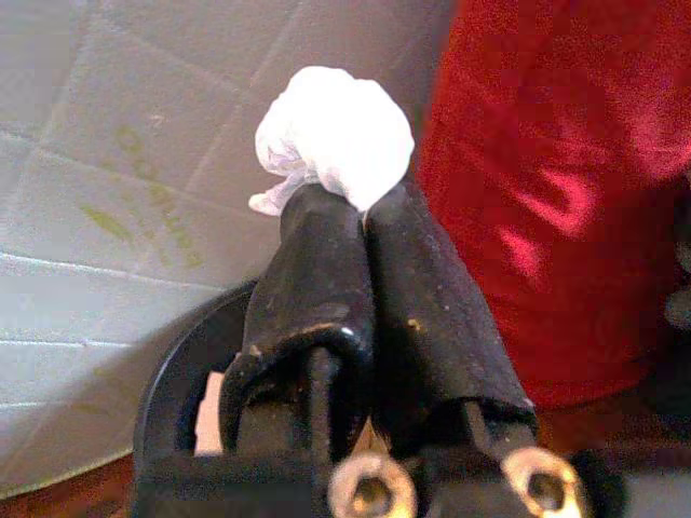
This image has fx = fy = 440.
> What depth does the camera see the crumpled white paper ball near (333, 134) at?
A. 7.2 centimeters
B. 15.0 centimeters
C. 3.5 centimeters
A
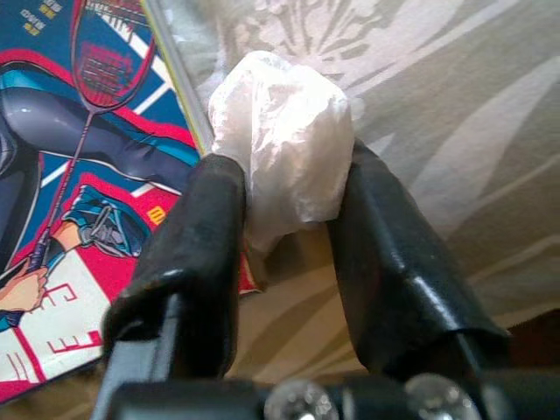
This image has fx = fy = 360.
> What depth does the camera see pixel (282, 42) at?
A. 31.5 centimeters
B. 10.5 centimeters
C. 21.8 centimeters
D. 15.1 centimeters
B
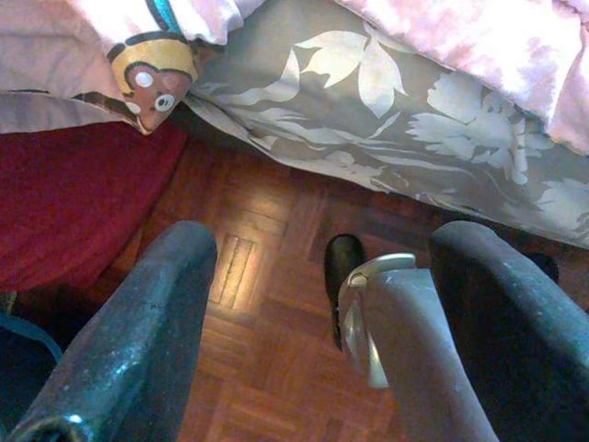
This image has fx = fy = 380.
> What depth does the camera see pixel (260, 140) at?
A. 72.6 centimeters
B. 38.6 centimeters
B
